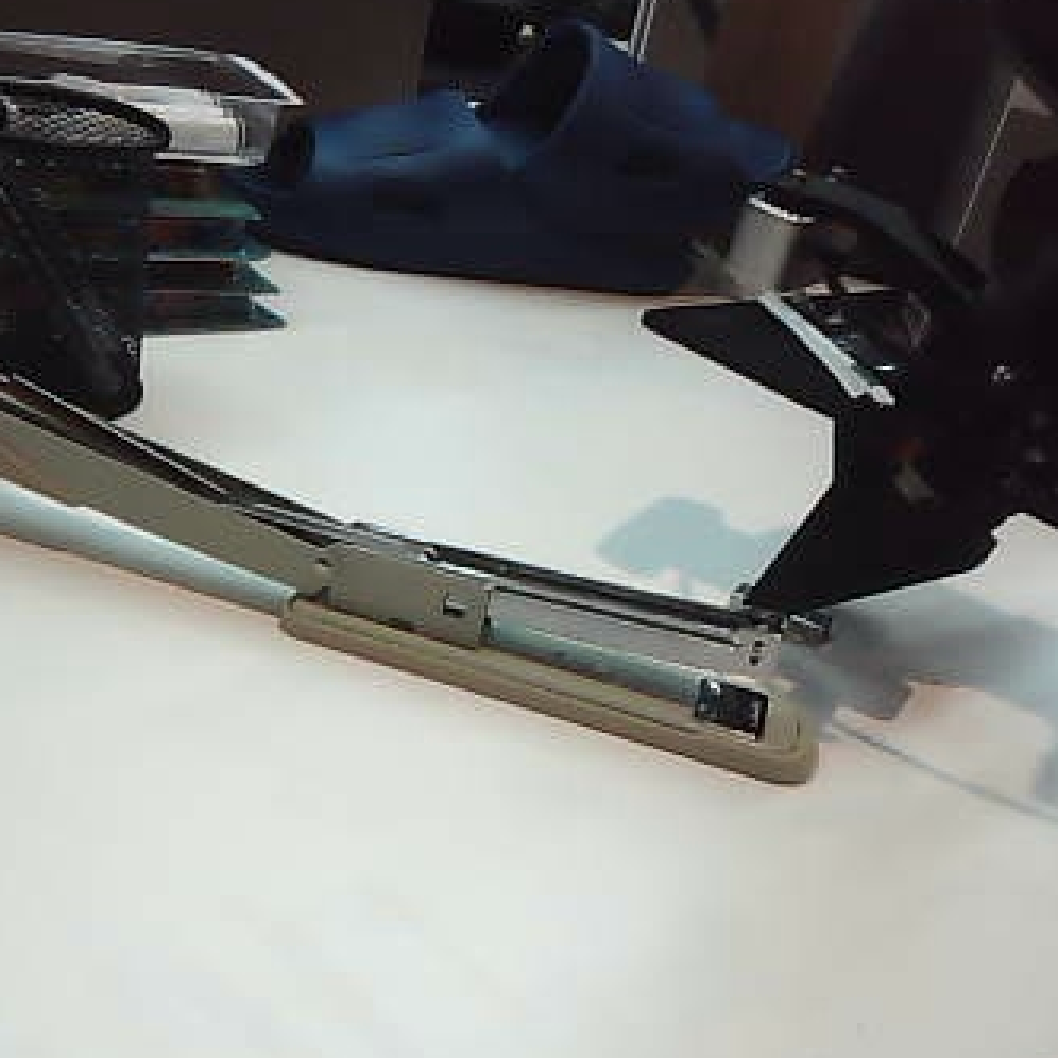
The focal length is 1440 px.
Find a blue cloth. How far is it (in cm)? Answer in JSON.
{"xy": [533, 170], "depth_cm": 74.7}
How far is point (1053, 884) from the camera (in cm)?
39.4
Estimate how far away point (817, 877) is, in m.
0.38
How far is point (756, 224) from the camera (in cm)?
44.8
